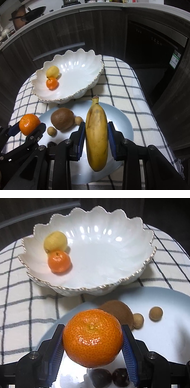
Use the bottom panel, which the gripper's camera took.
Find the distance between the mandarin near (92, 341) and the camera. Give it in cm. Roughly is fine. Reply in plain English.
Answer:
Measured from the camera, the mandarin near (92, 341) is 9 cm away.
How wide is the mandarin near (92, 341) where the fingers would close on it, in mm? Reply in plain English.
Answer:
The mandarin near (92, 341) is roughly 42 mm across.
